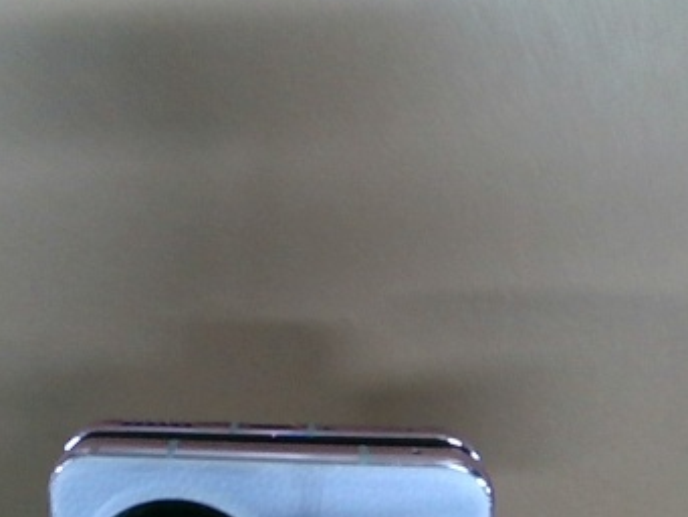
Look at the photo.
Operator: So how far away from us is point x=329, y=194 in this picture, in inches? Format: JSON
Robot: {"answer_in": 7.9}
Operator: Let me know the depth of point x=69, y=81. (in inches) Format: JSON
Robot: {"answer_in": 7.7}
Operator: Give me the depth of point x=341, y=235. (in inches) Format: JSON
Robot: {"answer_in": 8.0}
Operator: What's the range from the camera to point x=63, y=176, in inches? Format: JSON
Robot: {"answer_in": 7.9}
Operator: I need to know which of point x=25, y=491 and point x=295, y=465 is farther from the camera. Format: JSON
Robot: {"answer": "point x=25, y=491"}
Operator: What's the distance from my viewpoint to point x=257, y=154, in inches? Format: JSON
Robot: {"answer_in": 7.8}
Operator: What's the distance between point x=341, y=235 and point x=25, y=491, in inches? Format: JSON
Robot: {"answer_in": 4.9}
